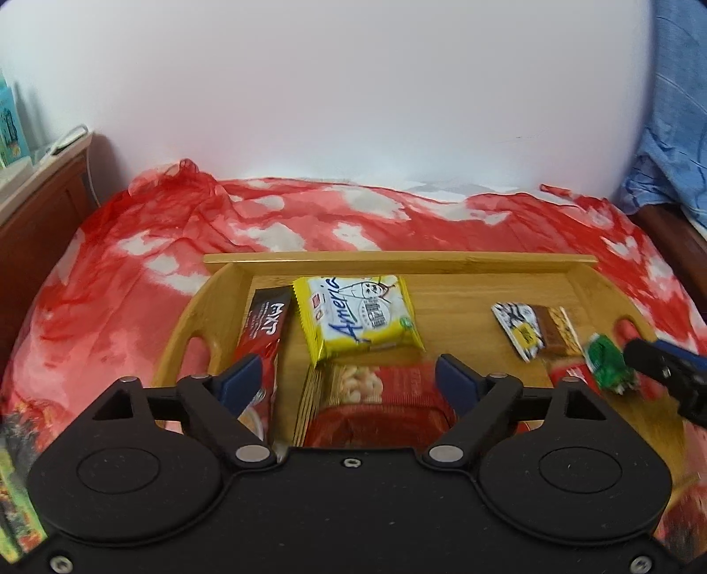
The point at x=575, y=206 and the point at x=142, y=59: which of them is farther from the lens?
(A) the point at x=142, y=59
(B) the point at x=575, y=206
B
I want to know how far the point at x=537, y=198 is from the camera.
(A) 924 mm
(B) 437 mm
B
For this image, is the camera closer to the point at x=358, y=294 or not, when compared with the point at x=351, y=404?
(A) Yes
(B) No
B
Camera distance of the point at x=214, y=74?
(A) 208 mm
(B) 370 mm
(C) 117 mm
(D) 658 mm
B
